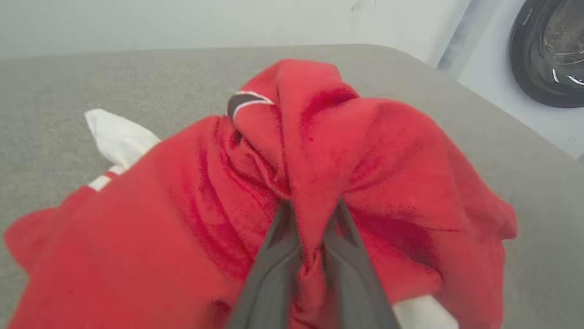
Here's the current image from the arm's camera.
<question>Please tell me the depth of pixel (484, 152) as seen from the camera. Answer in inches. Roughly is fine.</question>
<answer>13 in</answer>
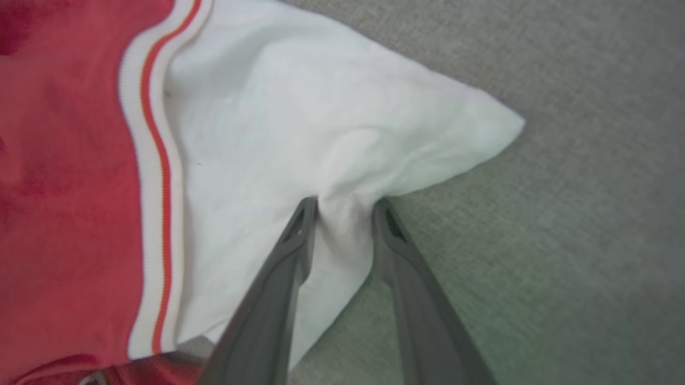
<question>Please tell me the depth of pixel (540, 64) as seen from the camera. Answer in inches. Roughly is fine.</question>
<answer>3 in</answer>
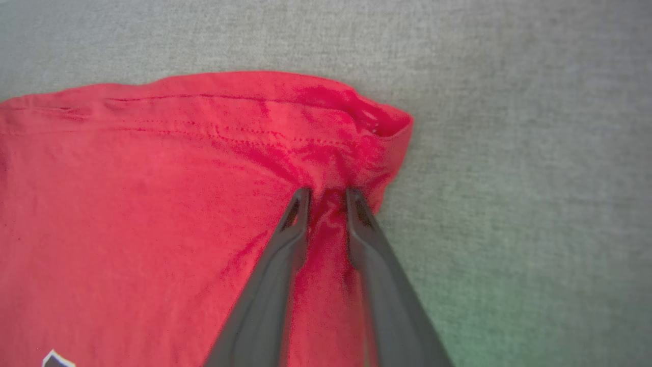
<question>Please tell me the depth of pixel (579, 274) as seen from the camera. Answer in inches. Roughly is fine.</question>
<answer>3 in</answer>
